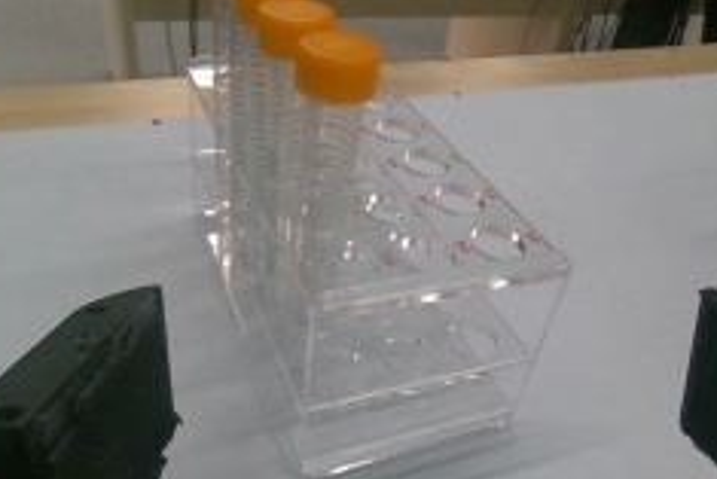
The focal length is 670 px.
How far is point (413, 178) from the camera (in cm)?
22.2
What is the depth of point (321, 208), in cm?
19.6
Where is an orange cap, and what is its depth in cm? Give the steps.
Location: (340, 56)
Edges: (297, 67), (376, 67)
Size in the image = 376 - 297 = 79 px
True size: about 1.9 cm
Distance = focal length * true size / size in the image = 670 * 1.9 / 79 = 16.1 cm
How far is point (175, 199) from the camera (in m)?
0.319
